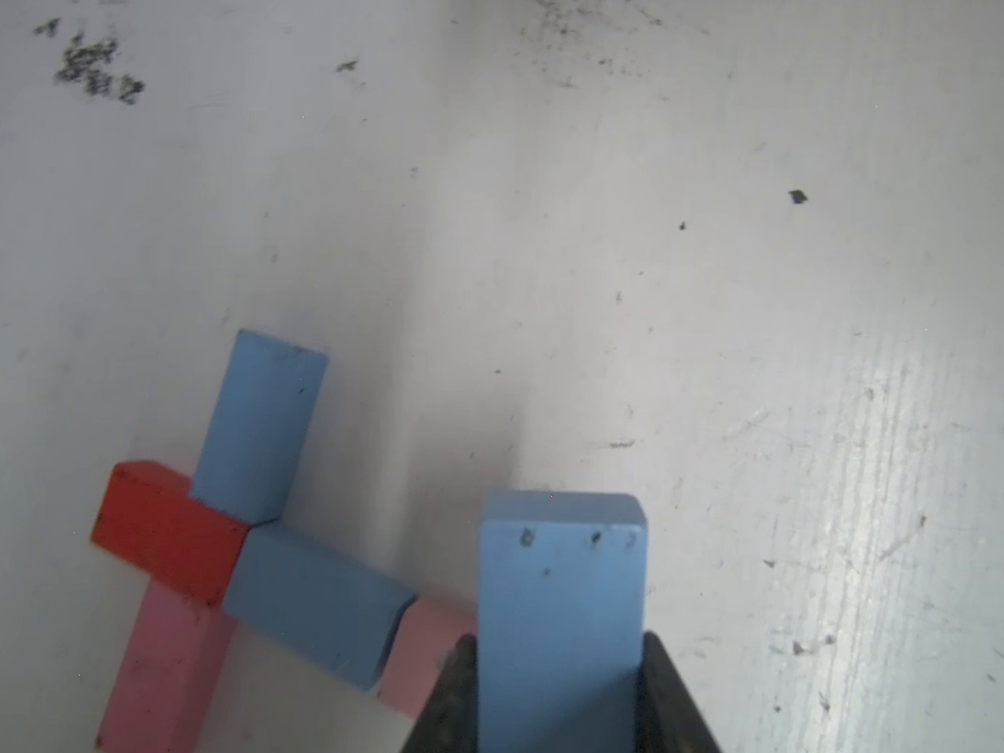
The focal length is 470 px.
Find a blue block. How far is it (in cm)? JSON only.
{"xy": [560, 593], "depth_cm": 7.9}
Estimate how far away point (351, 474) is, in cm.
17.6
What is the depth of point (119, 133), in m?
0.20
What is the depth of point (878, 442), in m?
0.15
